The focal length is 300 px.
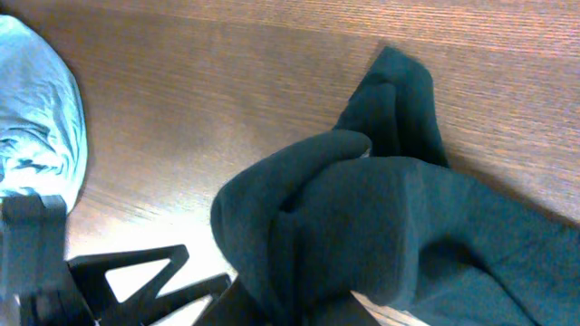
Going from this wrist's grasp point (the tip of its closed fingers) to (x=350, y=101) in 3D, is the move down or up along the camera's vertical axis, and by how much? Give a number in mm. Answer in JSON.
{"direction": "up", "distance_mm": 95}

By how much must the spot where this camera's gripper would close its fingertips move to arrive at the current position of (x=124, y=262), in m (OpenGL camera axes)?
(-0.121, -0.040, -0.122)

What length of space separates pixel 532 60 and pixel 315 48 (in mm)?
188

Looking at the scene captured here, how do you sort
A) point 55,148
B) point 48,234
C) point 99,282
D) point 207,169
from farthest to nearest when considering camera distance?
point 55,148 → point 207,169 → point 99,282 → point 48,234

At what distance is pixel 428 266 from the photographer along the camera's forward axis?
0.24 meters

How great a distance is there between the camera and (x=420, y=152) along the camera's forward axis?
0.886 feet

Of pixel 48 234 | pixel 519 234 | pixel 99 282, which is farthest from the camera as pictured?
pixel 519 234

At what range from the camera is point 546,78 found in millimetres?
239

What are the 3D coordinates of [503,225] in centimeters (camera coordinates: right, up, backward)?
(17.7, -5.2, -23.9)

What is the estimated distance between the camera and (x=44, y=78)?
1.441ft

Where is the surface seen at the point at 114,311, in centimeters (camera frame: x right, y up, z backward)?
(-8.7, -7.6, -14.7)

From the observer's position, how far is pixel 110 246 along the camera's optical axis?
41.5 cm

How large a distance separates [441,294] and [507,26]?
23.3 cm

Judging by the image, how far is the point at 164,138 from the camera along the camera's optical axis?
0.38m

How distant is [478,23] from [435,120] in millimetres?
91

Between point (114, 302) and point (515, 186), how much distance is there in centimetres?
33.2

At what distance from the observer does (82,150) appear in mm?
418

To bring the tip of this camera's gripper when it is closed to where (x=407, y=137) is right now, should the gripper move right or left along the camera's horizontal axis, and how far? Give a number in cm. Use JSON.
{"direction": "right", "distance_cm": 11.2}

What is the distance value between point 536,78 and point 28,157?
61.7 cm

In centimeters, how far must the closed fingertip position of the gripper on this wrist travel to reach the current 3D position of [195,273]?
31.2

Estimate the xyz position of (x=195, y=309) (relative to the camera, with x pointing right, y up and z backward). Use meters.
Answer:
(-0.115, -0.184, -0.366)

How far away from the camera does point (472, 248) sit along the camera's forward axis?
0.796 feet

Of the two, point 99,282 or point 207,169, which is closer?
point 99,282

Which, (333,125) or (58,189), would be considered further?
(58,189)

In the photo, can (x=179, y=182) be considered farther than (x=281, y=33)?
Yes

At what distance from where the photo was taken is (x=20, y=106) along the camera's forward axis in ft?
1.48

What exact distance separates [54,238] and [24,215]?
0.060 ft
